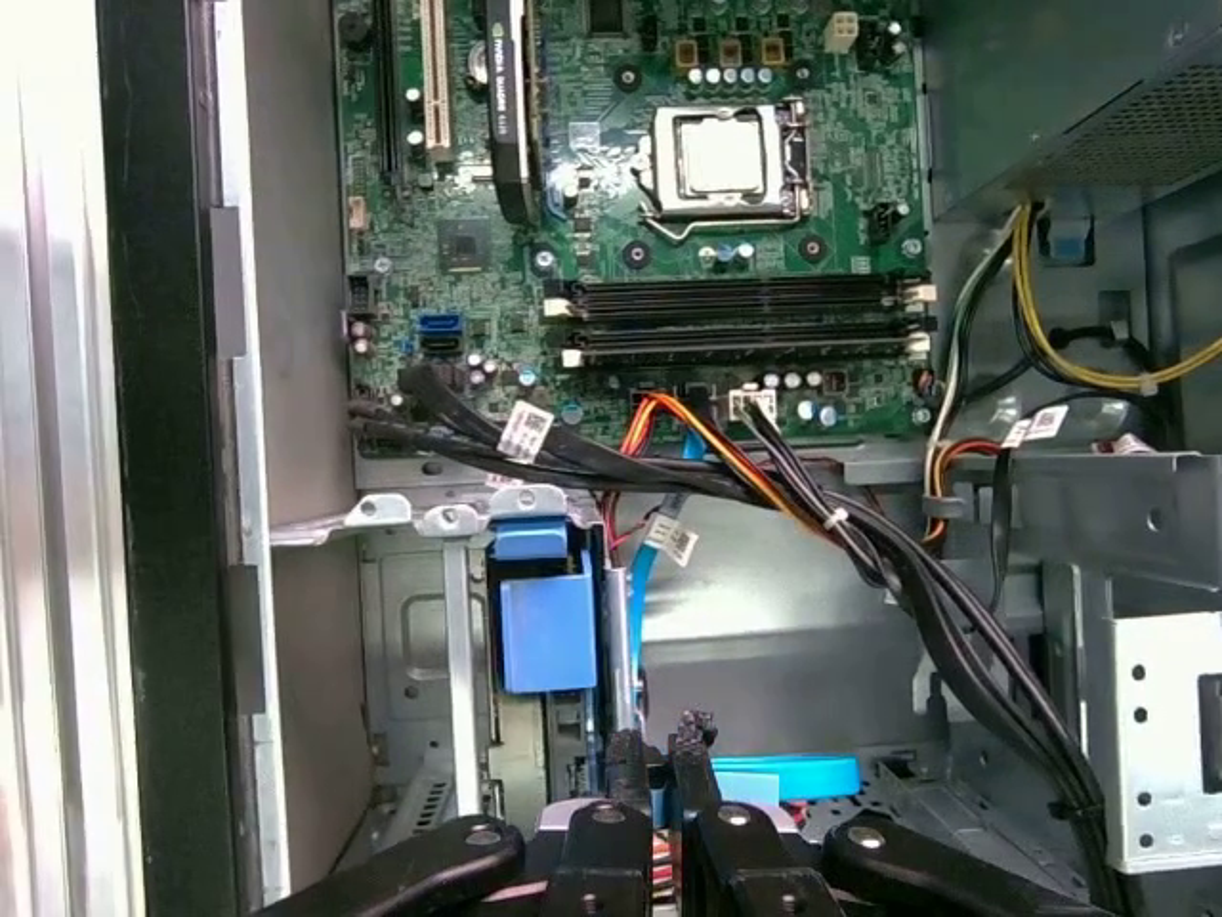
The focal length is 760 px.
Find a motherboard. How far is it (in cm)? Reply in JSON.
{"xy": [613, 201], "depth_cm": 31.6}
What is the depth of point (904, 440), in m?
0.33
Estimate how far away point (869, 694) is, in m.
0.34
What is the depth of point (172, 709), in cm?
15.3
